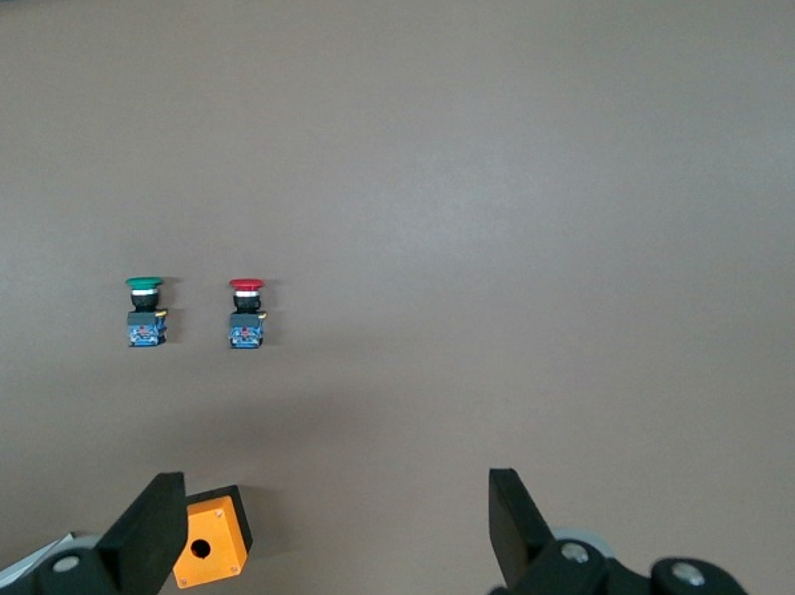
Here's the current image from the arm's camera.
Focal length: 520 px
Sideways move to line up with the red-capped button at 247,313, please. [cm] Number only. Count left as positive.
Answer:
12.7
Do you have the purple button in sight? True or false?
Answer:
false
